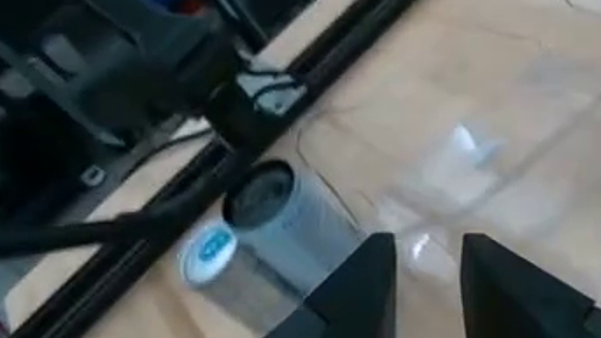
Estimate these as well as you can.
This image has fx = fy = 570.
Which is the far one, point (63, 118) or point (572, 6)? point (63, 118)
What's the depth to point (291, 237), in m? Leave out the unit. 0.36
Estimate the camera's range to point (125, 312). (in m) Leave out the unit. 0.63
What's the camera's distance to point (160, 42), in m? Leave out the unit. 0.58
Compared with point (39, 76), is point (565, 156) farther from the camera? True or false? False
